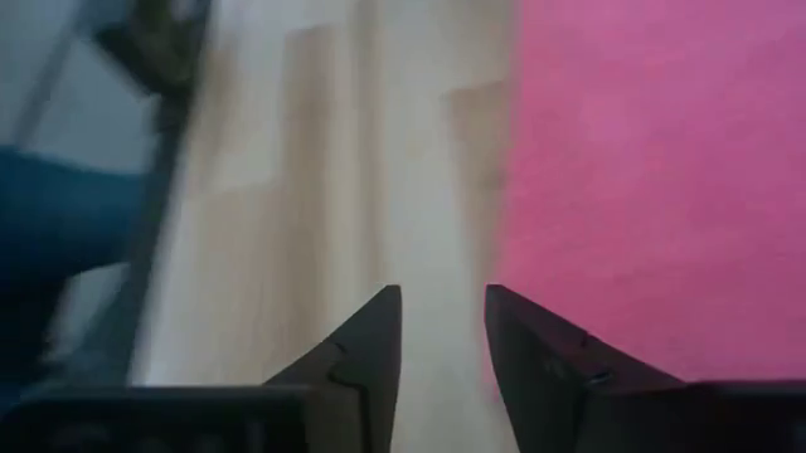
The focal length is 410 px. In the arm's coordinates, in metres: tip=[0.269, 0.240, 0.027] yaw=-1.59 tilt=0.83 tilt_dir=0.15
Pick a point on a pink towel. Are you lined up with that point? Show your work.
Pink towel: pixel (652, 227)
Where the gripper would land if lowered vertically: (458, 334)
Error right in the picture ~ 0.077 m
Error up in the picture ~ 0.038 m
Picture right, in the arm's axes = (cos(yaw), sin(yaw)) = (cos(-1.59), sin(-1.59)) = (-0.019, -1.000)
Picture up, in the arm's axes = (-sin(yaw), cos(yaw)) = (1.000, -0.019)
Move = error right * picture right + error up * picture up = 0.077 * (-0.019, -1.000) + 0.038 * (1.000, -0.019) = (0.037, -0.078) m
Goal = tip + move = (0.269, 0.240) + (0.037, -0.078) = (0.306, 0.162) m
Distance to move = sqrt(0.037**2 + (-0.078)**2) = 0.086 m
Lined up (within 0.02 m)? 0.086 >= 0.02, so no
